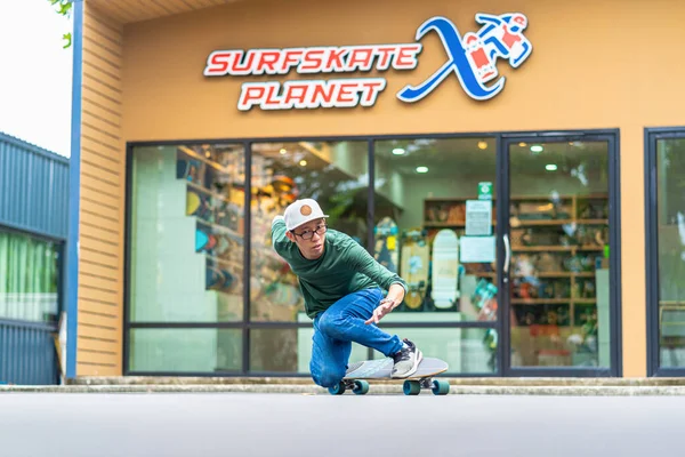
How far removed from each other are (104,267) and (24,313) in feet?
29.7

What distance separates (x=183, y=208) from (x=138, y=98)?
155cm

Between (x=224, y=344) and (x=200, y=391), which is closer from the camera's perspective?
(x=200, y=391)

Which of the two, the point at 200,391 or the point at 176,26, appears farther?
the point at 176,26

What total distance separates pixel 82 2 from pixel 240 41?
2035 mm

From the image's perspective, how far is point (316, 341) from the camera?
34.6 ft

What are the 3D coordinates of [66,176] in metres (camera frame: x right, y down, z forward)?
(-5.57, -1.05, 27.41)

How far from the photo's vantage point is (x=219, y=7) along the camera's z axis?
57.4ft

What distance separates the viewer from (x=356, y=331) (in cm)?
1007

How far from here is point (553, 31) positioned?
54.2ft

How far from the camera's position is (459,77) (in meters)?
16.6

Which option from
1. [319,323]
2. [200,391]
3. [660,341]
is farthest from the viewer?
[660,341]

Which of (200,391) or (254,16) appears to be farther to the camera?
(254,16)

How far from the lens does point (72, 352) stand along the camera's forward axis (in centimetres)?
1636

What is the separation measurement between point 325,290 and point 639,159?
700cm

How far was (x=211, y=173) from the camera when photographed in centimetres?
1738

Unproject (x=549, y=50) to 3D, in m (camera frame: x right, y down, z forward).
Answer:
(2.52, -2.16, 16.52)

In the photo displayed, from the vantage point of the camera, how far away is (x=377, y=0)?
17.0 meters

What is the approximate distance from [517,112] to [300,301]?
3.55 meters

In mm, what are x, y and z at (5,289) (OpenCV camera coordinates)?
(-6284, 1138, 25281)

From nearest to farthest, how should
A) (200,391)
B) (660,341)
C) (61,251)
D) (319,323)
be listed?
(319,323)
(200,391)
(660,341)
(61,251)

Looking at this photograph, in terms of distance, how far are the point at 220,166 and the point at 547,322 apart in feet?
15.0

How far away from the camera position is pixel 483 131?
54.3ft
